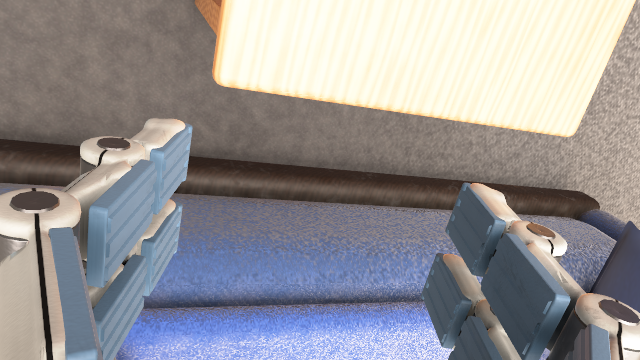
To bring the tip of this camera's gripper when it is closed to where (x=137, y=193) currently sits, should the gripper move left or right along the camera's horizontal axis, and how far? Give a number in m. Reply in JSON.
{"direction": "left", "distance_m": 0.040}

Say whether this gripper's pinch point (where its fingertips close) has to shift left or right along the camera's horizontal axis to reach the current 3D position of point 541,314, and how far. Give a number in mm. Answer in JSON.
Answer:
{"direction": "right", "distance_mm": 50}

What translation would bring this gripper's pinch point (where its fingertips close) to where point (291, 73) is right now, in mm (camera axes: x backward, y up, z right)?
(-427, 150, -34)

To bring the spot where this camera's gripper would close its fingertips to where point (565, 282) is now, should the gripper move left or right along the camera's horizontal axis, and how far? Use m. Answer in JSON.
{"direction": "right", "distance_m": 0.058}

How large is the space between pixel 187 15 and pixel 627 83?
5.189 feet

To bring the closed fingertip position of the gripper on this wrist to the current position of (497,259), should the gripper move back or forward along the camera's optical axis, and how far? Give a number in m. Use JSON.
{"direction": "back", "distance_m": 0.023}

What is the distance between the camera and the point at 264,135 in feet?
4.513

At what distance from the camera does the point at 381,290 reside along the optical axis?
104.2 cm

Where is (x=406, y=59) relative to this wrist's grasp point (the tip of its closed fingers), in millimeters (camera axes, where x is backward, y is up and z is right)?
(-467, 177, 116)

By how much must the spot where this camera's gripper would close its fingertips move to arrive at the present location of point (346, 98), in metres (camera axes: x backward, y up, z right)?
(-0.466, 0.125, 0.036)

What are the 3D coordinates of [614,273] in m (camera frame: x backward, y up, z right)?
(-1.167, -0.235, 0.741)

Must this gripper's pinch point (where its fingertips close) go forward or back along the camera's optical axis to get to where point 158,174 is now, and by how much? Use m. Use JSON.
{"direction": "back", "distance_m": 0.025}

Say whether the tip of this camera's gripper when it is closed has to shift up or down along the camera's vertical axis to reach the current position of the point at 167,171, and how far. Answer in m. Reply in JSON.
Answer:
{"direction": "up", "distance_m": 0.020}

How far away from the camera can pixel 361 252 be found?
1050 millimetres

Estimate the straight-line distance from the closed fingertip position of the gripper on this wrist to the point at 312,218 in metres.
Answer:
0.972

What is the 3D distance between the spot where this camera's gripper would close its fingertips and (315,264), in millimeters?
863

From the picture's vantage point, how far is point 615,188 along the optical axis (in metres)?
1.965

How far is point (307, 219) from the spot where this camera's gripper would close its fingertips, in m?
0.962

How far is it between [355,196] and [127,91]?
2.232ft

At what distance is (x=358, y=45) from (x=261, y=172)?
28.33 inches
